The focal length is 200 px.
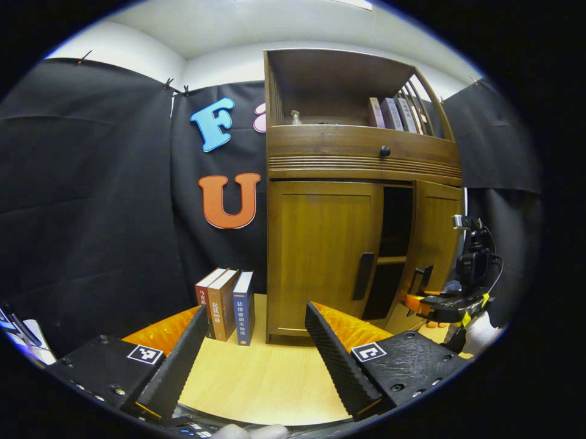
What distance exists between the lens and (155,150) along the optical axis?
27.74 inches

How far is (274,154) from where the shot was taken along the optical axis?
0.42m

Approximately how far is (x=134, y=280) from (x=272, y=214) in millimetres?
713

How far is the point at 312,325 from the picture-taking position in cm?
13.0

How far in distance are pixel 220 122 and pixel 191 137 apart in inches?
6.89

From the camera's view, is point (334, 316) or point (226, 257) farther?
point (226, 257)

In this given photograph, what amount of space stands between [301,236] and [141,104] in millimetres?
990

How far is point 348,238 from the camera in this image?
0.44 meters

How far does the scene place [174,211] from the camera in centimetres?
85.9

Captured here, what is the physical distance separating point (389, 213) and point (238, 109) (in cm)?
86.7

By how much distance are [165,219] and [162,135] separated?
0.49m

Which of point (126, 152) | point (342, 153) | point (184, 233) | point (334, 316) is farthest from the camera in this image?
point (184, 233)

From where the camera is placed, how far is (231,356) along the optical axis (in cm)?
46.1

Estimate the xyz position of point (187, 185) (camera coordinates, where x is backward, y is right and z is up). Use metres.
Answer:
(-0.845, -0.510, 0.195)

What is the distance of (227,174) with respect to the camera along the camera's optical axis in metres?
0.86

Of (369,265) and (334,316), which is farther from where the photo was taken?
(369,265)

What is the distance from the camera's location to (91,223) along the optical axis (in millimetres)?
424

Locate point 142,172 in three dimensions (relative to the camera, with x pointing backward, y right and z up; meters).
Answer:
(-0.649, -0.649, 0.247)

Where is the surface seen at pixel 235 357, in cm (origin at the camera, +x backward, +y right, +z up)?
(-46.2, -15.9, -51.0)

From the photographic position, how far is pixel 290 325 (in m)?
0.50

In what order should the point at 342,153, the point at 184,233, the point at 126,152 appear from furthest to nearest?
the point at 184,233
the point at 126,152
the point at 342,153

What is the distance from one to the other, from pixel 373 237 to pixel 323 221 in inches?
5.20

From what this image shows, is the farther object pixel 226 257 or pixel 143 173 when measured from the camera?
pixel 226 257
